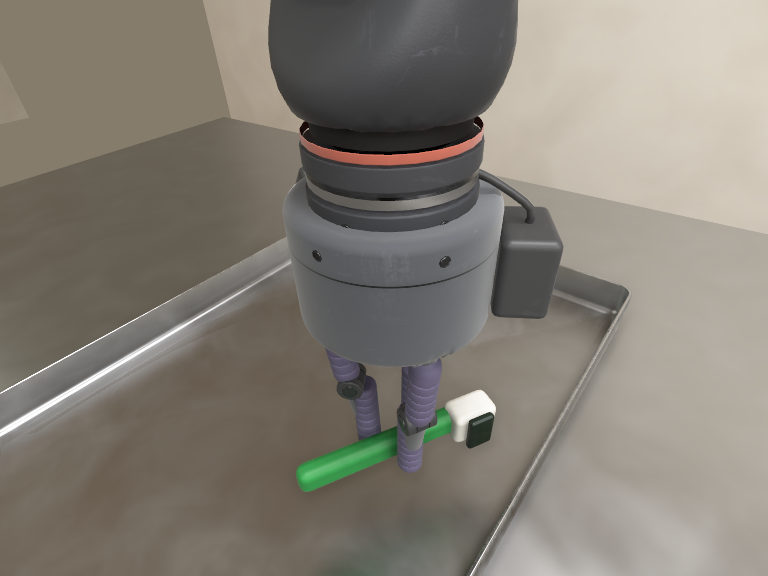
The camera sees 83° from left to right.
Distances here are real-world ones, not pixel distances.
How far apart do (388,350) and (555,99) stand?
1591mm

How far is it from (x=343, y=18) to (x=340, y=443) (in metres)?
0.267

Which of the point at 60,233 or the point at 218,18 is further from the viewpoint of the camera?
the point at 218,18

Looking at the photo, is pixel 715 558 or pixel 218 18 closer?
pixel 715 558

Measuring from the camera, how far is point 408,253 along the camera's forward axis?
0.435 ft

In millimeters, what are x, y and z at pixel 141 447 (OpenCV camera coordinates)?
(-174, 114, 312)

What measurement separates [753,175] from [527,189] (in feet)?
3.586

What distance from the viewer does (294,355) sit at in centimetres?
38.0

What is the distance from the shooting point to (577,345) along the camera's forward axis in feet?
1.236

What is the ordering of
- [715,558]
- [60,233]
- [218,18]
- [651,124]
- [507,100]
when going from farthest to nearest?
[218,18], [507,100], [651,124], [60,233], [715,558]

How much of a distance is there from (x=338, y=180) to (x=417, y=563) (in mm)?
222

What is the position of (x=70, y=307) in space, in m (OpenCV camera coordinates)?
(-0.325, 0.020, 0.452)

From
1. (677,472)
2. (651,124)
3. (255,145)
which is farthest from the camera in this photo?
(651,124)

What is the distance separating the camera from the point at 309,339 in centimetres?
39.5

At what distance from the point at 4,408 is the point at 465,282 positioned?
1.197 ft

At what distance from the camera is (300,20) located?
0.121 meters

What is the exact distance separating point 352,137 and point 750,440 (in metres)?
0.349

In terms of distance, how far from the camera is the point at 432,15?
99 mm

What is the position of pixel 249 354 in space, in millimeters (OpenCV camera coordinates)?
(-118, 58, 383)

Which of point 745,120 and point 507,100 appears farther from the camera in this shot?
point 507,100

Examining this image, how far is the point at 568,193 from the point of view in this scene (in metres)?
0.621

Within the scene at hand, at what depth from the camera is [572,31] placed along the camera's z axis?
1.355 metres

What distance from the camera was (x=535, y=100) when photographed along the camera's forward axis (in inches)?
59.87
